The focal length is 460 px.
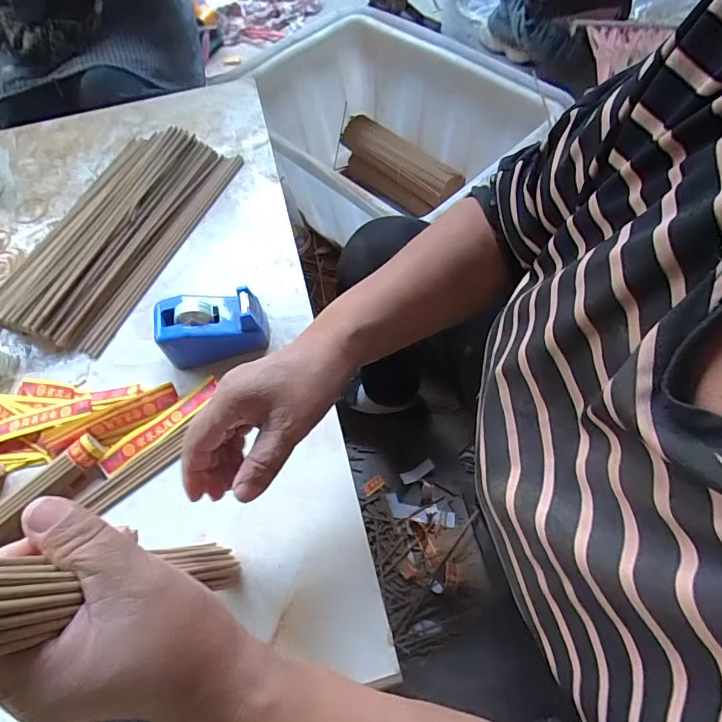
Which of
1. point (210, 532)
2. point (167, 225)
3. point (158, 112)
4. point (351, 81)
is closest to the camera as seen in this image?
point (210, 532)

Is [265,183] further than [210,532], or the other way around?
[265,183]

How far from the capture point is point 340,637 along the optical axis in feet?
1.15

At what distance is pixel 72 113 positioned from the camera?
0.71 metres

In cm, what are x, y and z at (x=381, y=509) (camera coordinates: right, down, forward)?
(3.6, 25.8, 80.5)

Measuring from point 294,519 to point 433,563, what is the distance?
450 mm

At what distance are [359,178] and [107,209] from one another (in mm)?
692

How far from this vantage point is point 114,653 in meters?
0.16

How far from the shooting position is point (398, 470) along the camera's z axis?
32.50 inches

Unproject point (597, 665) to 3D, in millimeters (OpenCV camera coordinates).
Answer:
(104, 134, 205)

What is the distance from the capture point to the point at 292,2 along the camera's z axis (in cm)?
156.1

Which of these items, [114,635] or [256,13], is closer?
[114,635]

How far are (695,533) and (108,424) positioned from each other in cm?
44.3

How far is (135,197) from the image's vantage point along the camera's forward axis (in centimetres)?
54.9

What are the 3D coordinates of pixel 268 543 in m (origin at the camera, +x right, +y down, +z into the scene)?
(-0.077, 0.151, 0.384)

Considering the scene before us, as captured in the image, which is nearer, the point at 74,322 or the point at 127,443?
the point at 127,443

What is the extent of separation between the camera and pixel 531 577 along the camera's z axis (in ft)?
0.81

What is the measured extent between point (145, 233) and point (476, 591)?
2.287ft

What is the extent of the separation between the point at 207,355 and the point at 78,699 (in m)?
0.34

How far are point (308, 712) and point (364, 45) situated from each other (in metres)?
1.16

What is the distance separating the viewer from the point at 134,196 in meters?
0.55

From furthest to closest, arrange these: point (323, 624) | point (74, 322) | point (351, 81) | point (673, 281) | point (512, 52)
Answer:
point (512, 52) > point (351, 81) > point (74, 322) > point (323, 624) > point (673, 281)

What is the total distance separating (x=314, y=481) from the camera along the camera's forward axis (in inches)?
15.96
